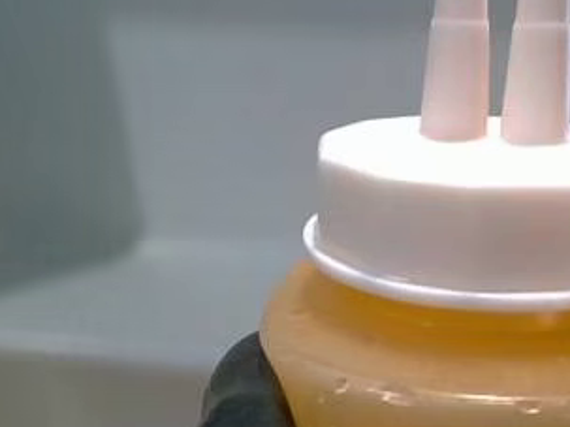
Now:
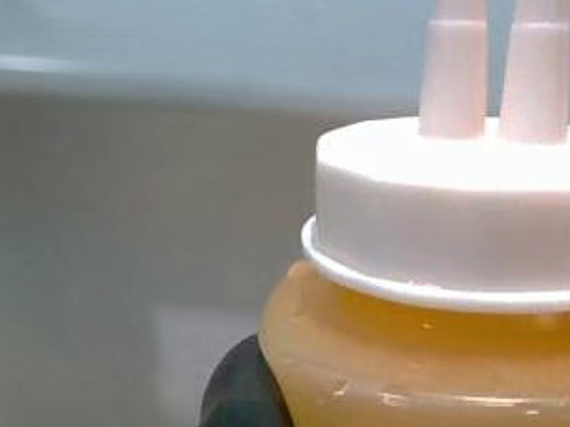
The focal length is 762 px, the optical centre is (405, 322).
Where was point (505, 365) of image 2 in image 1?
moved
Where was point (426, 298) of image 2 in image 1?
moved
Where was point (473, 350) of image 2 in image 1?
moved
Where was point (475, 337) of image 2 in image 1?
moved
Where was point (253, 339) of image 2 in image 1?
on the gripper
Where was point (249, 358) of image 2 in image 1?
on the gripper
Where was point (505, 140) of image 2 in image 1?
on the gripper
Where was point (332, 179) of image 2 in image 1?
on the gripper
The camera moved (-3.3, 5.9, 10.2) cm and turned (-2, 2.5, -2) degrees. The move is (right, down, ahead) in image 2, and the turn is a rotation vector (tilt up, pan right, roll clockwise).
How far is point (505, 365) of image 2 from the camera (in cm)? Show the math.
Match in image 1: it moved, so can't triangulate
Depth ≈ 6.1 cm
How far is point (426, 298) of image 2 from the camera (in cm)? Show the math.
Match in image 1: it moved, so can't triangulate
Depth ≈ 6.2 cm
